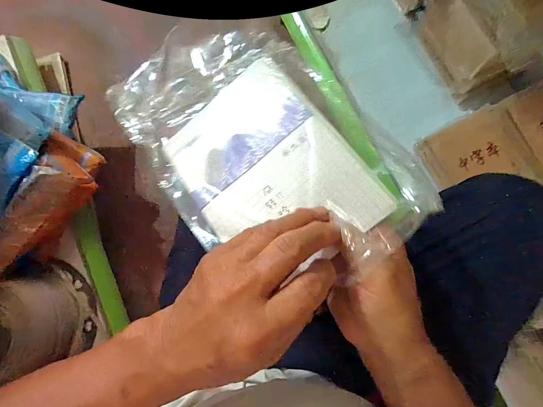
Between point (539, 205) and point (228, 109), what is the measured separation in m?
0.348

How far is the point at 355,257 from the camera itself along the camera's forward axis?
0.187 meters

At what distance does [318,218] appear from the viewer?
0.616ft

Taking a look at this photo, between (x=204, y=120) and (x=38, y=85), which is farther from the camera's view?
(x=38, y=85)

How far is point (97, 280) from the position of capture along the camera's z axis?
2.139 feet

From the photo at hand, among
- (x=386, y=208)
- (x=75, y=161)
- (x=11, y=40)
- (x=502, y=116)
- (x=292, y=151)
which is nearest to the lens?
(x=386, y=208)

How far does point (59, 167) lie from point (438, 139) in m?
0.812

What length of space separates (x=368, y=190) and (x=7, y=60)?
1012mm

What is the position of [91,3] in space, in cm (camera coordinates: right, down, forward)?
(-59.5, -66.2, 87.7)

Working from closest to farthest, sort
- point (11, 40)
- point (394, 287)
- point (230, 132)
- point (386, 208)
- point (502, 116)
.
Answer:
point (394, 287) < point (386, 208) < point (230, 132) < point (502, 116) < point (11, 40)

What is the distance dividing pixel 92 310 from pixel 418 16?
0.994 meters

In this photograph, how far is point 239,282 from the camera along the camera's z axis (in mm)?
149

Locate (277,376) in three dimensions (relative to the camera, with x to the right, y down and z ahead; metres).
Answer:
(0.007, 0.192, 0.294)

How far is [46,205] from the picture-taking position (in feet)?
1.855

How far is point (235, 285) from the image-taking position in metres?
0.149

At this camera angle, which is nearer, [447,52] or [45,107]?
[447,52]

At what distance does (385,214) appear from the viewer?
0.683 feet

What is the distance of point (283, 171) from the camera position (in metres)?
0.235

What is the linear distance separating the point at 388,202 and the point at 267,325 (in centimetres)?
13.2

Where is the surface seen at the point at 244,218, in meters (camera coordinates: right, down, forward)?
(-0.025, 0.014, 0.243)

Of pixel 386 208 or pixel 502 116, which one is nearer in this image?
pixel 386 208

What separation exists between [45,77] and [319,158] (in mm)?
964

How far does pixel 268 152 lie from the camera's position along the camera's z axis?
0.243 metres
